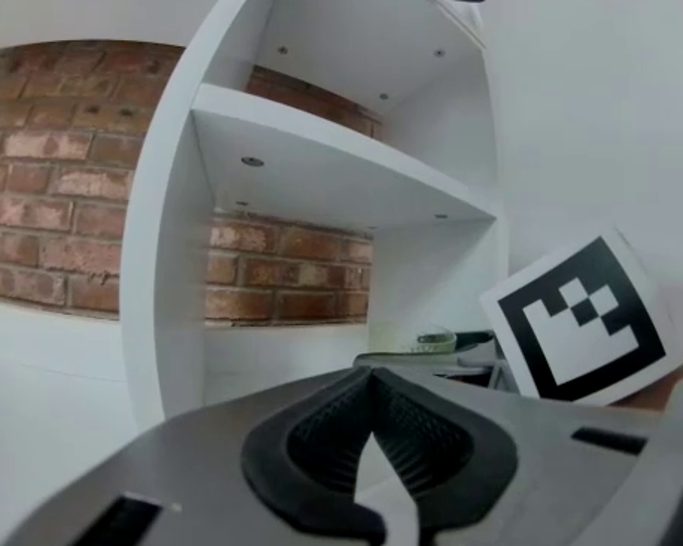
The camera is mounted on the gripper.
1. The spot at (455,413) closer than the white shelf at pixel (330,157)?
yes
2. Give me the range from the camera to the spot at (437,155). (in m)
0.27 m
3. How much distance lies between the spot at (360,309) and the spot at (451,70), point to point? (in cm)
45 cm
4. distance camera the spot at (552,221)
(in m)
0.37 m
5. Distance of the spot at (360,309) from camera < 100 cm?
yes
